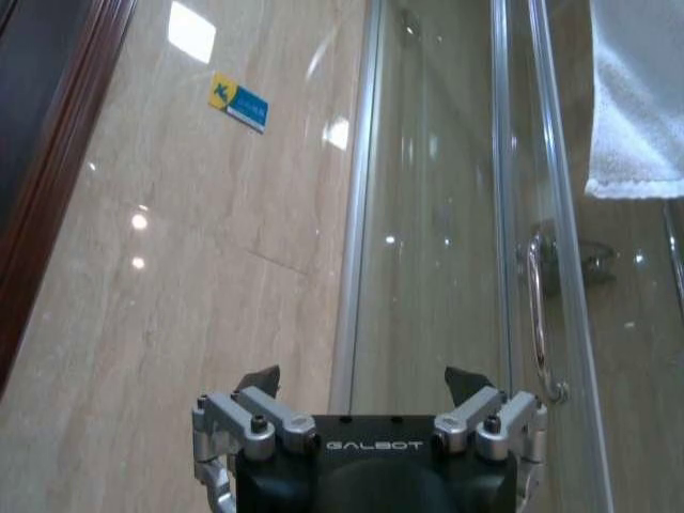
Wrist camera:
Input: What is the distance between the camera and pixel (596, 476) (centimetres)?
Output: It's about 35.2 cm away.
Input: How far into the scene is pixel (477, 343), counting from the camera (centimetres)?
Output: It's 49.1 cm away.
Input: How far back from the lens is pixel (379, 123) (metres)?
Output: 0.902 m.
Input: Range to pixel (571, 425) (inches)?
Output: Approximately 14.9 in.
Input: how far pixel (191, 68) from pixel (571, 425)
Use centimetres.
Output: Estimated: 77.4 cm.
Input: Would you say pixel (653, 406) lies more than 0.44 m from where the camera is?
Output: yes
